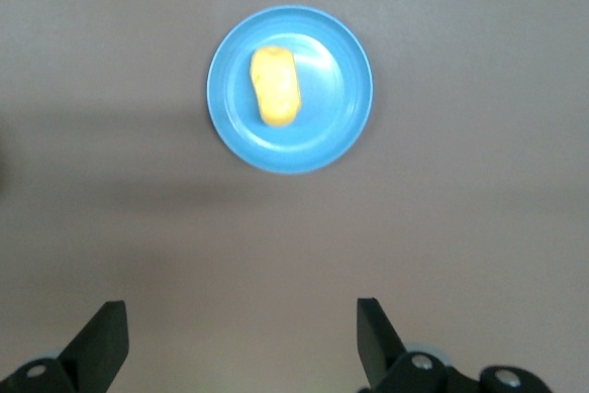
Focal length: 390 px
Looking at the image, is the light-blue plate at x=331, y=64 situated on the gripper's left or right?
Going by the photo, right.
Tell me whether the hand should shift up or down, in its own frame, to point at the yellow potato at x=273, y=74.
You'd move up.
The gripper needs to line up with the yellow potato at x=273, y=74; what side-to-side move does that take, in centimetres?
Best guess: 2cm right.
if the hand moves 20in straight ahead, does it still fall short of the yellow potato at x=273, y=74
No
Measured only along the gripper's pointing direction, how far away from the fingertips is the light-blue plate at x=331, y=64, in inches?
Around 13in to go.
